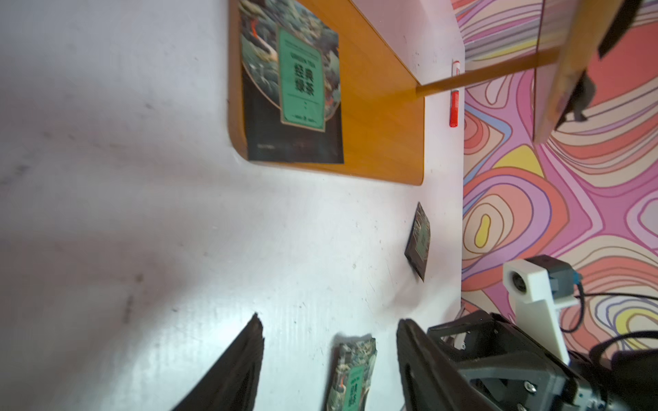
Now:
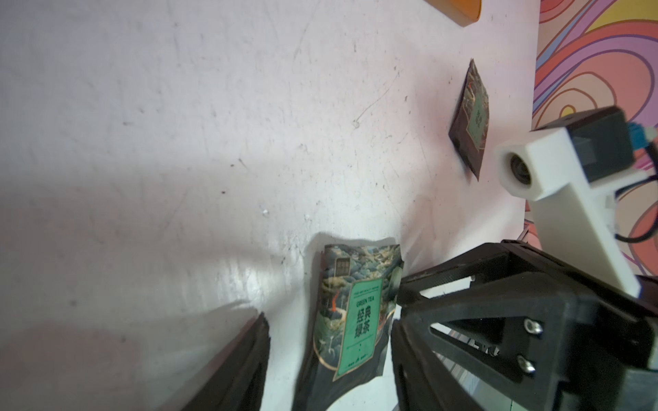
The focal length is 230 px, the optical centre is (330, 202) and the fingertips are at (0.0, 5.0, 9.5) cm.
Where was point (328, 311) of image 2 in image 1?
[338, 387]
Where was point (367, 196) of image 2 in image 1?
[357, 308]
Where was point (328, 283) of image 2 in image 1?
[340, 368]
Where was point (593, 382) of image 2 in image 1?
out of view
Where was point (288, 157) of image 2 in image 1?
[321, 295]
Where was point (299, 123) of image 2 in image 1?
[327, 275]
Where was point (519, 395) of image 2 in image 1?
out of view
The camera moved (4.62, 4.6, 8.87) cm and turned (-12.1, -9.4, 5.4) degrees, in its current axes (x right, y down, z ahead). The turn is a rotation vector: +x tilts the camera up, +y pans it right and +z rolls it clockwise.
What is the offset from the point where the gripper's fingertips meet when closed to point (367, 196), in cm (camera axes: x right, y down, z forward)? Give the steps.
Same point in image 1: (357, 308)
Lens distortion: small, but non-square pixels can throw off triangulation
Estimated depth ~ 13.6 cm
Right of the camera = (x - centre x) * depth / focal length = (367 - 330) * 13.6 / 230 = 2.2 cm
Down from the camera = (y - centre y) * depth / focal length = (196 - 202) * 13.6 / 230 = -0.4 cm
Offset = (right, down, depth) - fingertips = (2.2, -0.4, 13.6) - (0.0, 5.0, 9.5) = (2.2, -5.4, 4.1) cm
If I closed now, would that point be between the fingertips? no
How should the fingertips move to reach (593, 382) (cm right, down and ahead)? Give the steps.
Same point in image 1: out of view, so can't triangulate
Estimated depth ~ 10.8 cm
Right of the camera ~ 12.4 cm
Down from the camera ~ 8.0 cm
Offset = (right, down, depth) - fingertips = (12.4, 8.0, 10.8) - (0.0, 5.0, 9.5) = (12.4, 3.0, 1.3) cm
If I closed now, would that point be between the fingertips? no
